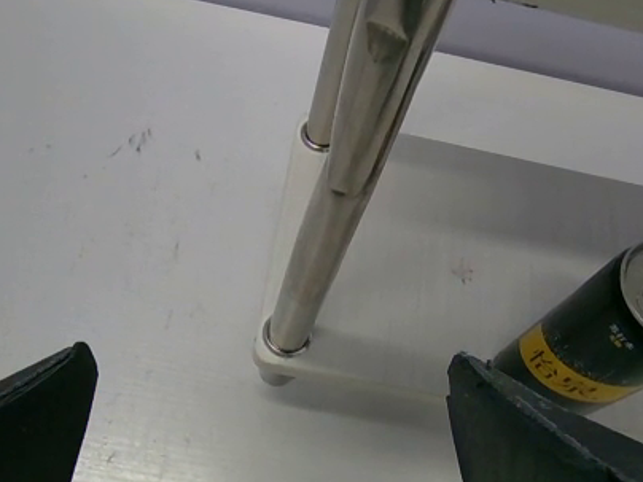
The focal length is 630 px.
Input: What's the z-distance of point [561, 400] from the camera?
Output: Around 32.3cm
Input: Please report the distance between the lens and point [303, 323].
Output: Around 34.1cm
Input: How much further away from here is point [435, 172] than point [565, 355]?
Output: Around 16.0cm
